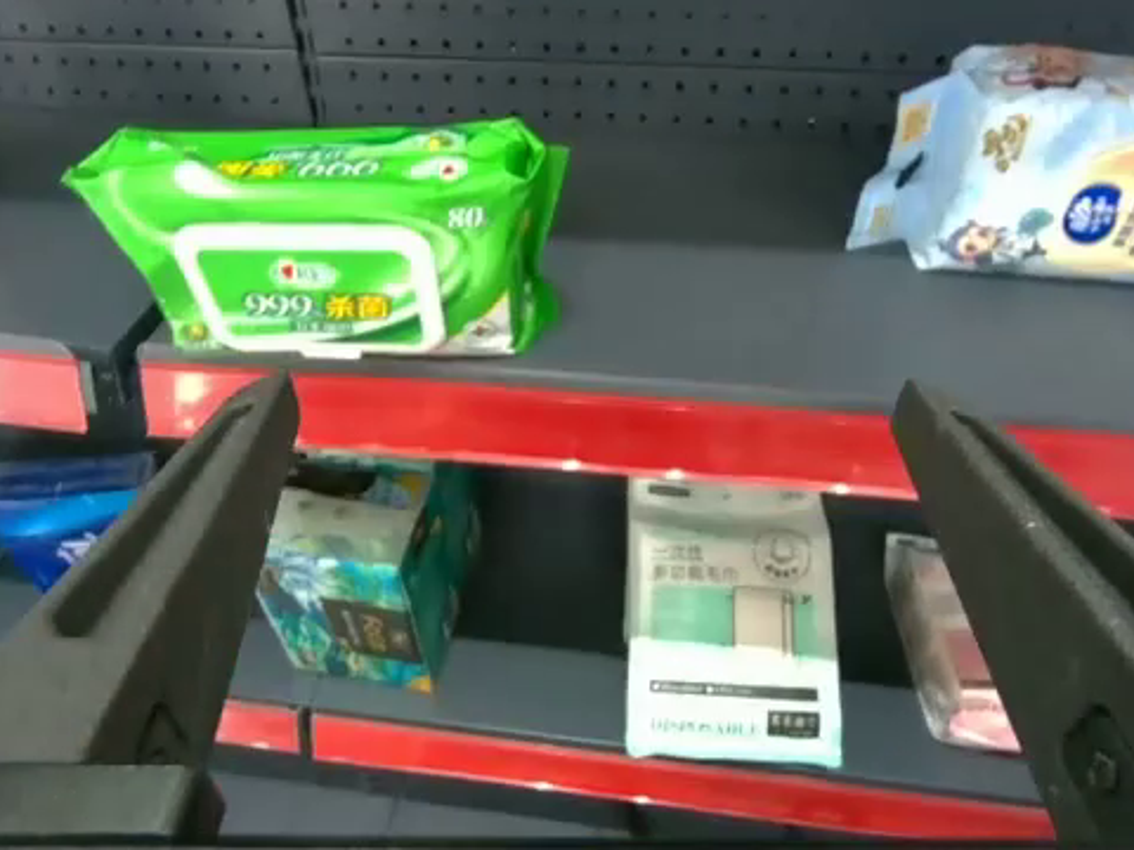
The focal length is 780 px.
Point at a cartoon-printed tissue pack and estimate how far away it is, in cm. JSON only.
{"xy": [1111, 164], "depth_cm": 37.8}
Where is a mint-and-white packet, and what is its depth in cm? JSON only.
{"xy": [735, 619], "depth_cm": 63.9}
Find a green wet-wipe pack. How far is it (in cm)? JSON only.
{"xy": [320, 237], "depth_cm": 33.0}
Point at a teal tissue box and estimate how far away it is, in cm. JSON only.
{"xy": [355, 579], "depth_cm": 57.6}
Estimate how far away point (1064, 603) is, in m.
0.086
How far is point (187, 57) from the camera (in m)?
0.605
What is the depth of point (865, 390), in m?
0.362
